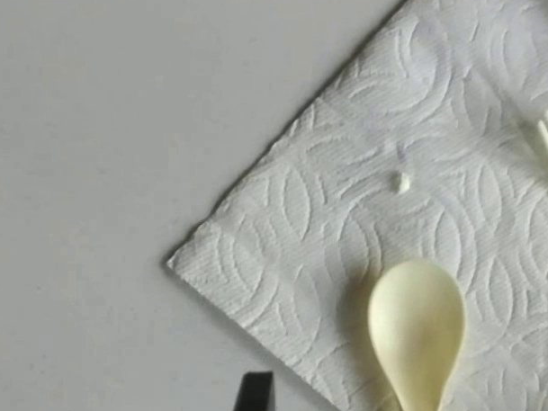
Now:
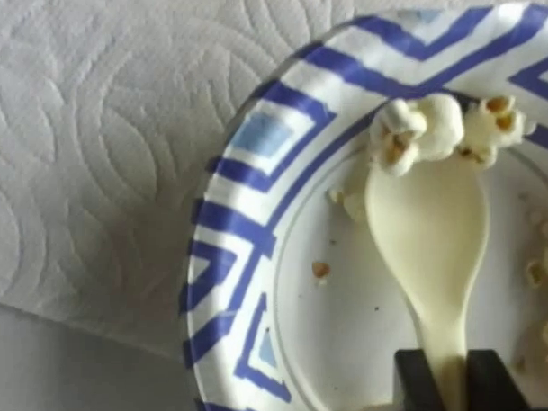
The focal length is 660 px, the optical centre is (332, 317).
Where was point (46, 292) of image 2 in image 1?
out of view
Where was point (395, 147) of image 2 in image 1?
out of view
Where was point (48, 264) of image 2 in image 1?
out of view
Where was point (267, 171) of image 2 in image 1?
out of view
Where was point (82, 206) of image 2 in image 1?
out of view
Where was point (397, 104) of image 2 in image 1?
out of view
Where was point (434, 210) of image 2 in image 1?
out of view
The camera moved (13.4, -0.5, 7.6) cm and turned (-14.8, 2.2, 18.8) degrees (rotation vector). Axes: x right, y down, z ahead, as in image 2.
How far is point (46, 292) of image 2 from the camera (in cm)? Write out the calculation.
Match in image 1: out of view, so can't triangulate
Estimated depth ≈ 17.6 cm
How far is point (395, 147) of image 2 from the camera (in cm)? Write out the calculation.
Match in image 1: out of view, so can't triangulate
Estimated depth ≈ 16.9 cm
